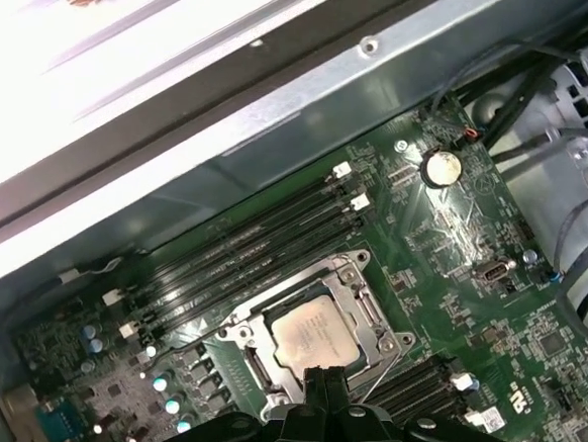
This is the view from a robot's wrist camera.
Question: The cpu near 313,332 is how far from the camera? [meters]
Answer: roughly 0.228 m

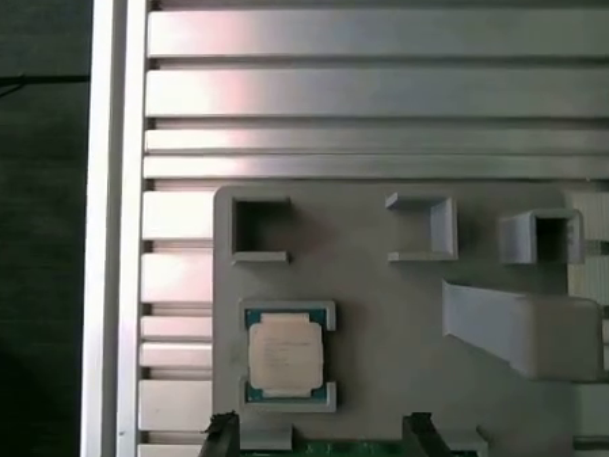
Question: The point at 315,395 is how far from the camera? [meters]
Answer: roughly 0.318 m

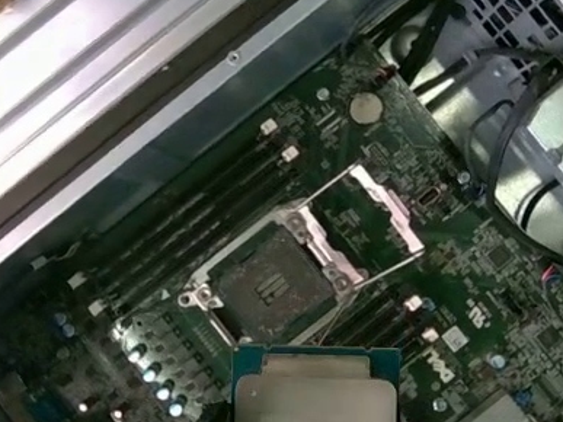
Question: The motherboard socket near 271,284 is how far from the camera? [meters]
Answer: roughly 0.357 m

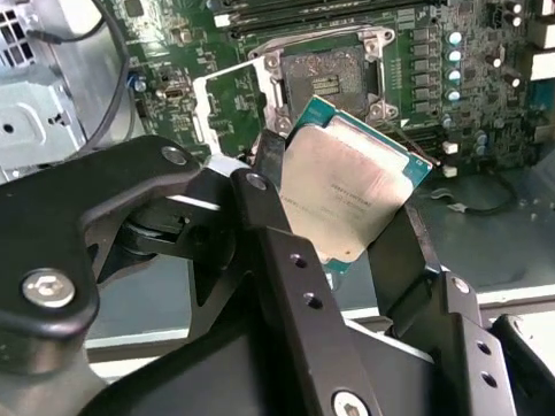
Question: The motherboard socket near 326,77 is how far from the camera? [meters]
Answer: roughly 0.330 m

